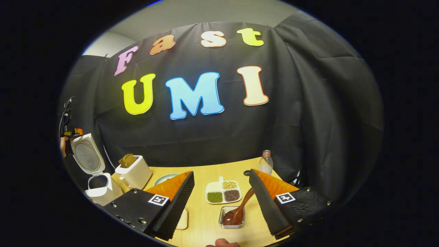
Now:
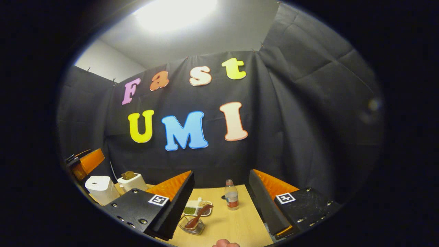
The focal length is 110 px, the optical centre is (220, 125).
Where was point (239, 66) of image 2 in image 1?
[256, 35]
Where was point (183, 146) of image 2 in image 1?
[193, 113]
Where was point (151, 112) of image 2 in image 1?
[152, 75]
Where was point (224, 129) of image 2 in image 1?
[243, 93]
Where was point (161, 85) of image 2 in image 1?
[165, 47]
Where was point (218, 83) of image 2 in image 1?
[234, 48]
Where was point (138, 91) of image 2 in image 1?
[134, 57]
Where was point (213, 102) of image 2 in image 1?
[228, 65]
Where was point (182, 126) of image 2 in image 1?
[192, 88]
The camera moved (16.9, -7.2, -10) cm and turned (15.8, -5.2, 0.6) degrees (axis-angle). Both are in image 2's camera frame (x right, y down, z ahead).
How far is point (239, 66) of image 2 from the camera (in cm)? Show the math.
Same point in image 1: (256, 35)
Lens distortion: too large to triangulate
Depth ≈ 84.2 cm
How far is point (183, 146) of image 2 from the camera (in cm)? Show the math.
Same point in image 1: (193, 113)
Lens distortion: too large to triangulate
Depth ≈ 75.3 cm
